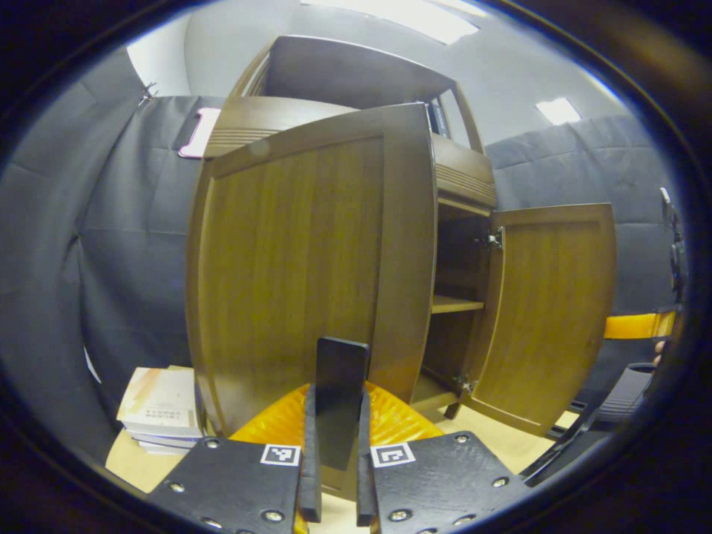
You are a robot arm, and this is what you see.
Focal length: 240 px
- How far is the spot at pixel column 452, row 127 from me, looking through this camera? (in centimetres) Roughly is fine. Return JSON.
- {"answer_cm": 59}
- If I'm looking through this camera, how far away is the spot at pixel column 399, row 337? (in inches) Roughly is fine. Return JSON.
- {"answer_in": 5}
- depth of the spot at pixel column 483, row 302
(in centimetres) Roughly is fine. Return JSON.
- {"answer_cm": 49}
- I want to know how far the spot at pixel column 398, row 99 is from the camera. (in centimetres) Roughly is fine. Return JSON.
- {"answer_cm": 63}
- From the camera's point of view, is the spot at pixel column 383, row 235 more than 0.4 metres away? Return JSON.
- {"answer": false}
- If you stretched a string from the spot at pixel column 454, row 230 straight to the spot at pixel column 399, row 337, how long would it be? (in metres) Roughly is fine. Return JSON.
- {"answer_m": 0.55}
